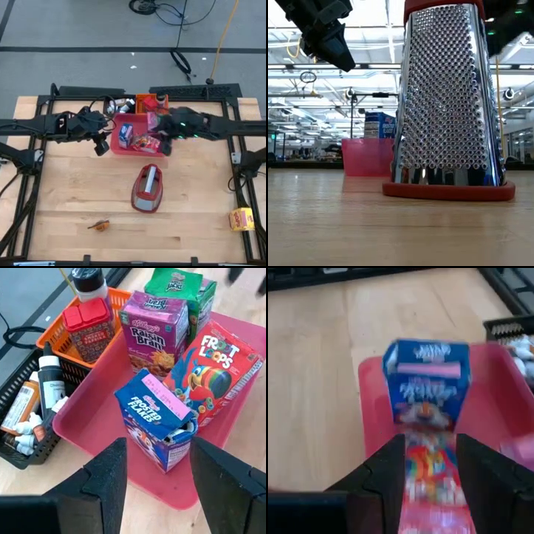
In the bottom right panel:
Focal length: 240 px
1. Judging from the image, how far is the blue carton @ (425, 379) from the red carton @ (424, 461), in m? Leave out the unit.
0.073
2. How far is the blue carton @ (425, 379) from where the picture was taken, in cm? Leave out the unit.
21.0
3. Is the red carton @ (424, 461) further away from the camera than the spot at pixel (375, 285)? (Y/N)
N.
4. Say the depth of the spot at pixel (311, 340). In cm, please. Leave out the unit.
41.4
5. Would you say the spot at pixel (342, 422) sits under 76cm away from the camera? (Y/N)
Y.
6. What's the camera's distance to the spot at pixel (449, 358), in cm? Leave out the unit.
21.3
